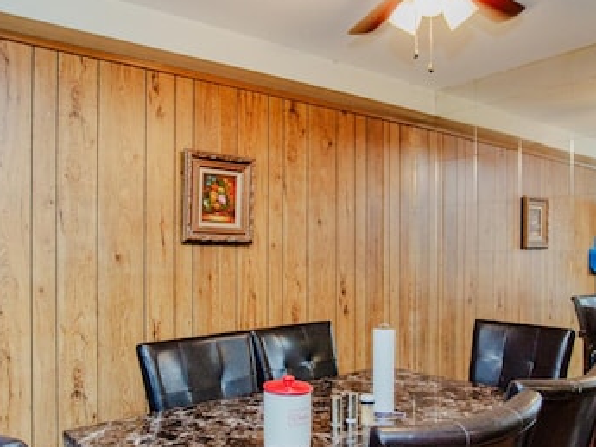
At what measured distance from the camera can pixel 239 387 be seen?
2.14m

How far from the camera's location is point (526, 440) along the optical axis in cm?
117

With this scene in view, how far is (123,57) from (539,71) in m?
2.29

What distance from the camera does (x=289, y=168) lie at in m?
3.24

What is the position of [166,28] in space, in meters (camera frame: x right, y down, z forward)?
(-0.61, -0.90, 2.68)

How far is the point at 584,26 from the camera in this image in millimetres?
2831

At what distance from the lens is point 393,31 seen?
292 cm

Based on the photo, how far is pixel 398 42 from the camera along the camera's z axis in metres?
3.06

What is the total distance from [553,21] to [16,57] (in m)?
2.43

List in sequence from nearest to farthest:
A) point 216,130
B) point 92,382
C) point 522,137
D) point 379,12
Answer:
point 379,12
point 92,382
point 216,130
point 522,137

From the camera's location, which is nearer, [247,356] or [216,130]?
[247,356]

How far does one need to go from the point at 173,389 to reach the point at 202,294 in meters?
0.92

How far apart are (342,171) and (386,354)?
1865 mm

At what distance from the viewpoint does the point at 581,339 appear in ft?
10.7

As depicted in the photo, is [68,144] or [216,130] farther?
[216,130]

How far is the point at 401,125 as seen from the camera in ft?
12.6

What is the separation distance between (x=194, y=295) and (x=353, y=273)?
1.09 m

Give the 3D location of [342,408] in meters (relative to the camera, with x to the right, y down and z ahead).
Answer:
(0.14, 0.58, 1.70)

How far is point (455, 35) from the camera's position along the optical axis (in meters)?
2.96

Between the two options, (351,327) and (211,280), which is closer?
(211,280)

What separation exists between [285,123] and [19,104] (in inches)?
55.0

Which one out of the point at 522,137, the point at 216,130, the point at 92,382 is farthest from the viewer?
the point at 522,137

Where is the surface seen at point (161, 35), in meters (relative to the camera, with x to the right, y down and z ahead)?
(-0.63, -0.86, 2.67)
